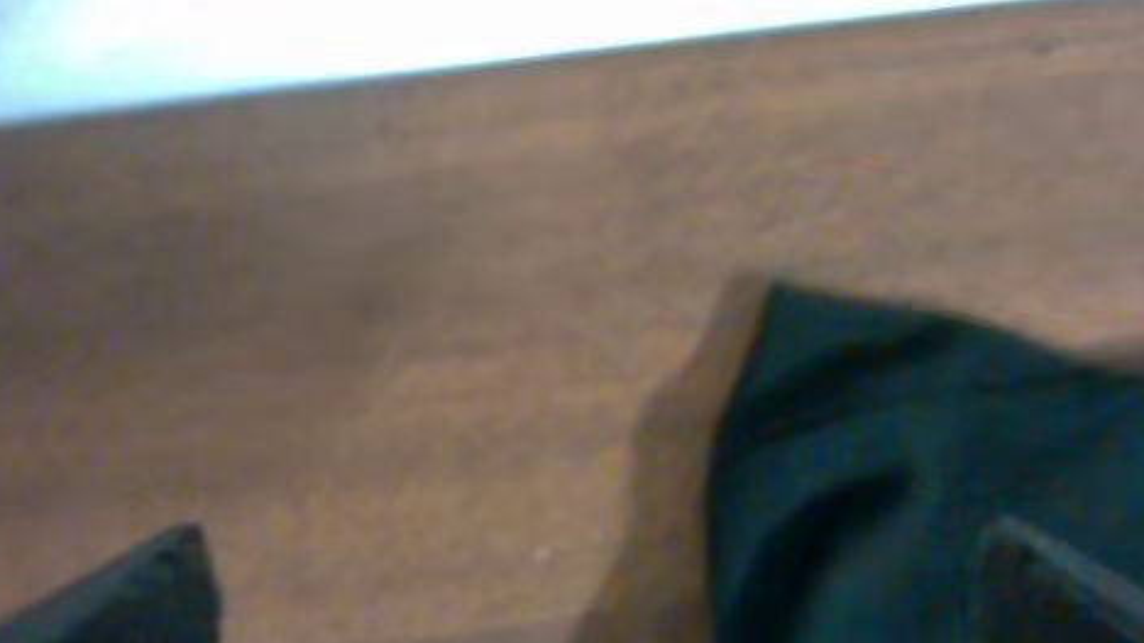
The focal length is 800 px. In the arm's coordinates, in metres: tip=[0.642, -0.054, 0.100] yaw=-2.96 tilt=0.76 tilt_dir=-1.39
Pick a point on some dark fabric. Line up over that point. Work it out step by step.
Dark fabric: at (910, 426)
Spot straight below the gripper: (595, 549)
Offset right in the image: about 0.080 m
Offset up in the image: about 0.030 m
Image right, in the arm's axes = (cos(yaw), sin(yaw)) = (cos(-2.96), sin(-2.96)) = (-0.984, -0.181)
Image up, in the arm's axes = (-sin(yaw), cos(yaw)) = (0.181, -0.984)
Move = offset right * image right + offset up * image up = 0.080 * (-0.984, -0.181) + 0.030 * (0.181, -0.984) = (-0.073, -0.044) m
Target = tip + move = (0.642, -0.054) + (-0.073, -0.044) = (0.569, -0.098) m
Distance to move = sqrt((-0.073)^2 + (-0.044)^2) = 0.085 m
Lined up before moving (within 0.02 m)? 0.085 >= 0.02, so no
